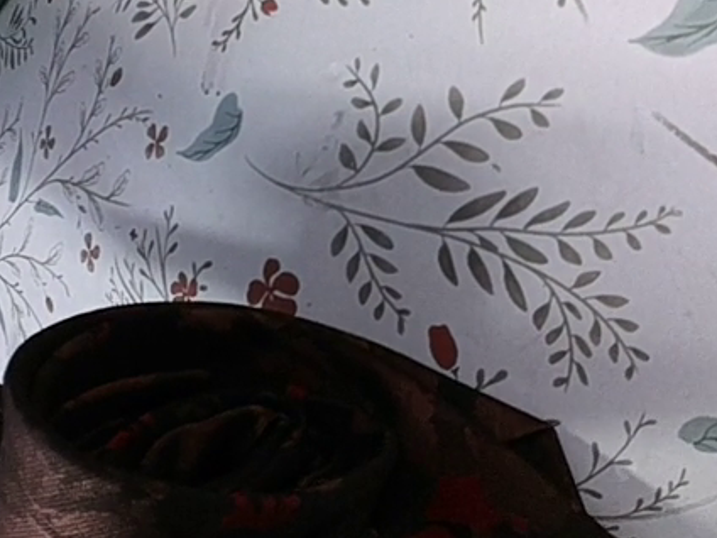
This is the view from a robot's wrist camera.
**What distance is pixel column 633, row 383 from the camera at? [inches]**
Looks like 3.8 inches.

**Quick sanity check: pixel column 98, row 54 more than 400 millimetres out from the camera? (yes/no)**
No.

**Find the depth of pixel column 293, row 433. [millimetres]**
Pixel column 293, row 433 sits about 107 millimetres away.

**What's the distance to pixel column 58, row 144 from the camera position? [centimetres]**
That's 21.2 centimetres.

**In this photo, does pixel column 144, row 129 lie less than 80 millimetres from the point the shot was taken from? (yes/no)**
No.

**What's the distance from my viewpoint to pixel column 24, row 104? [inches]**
Somewhere near 9.2 inches.

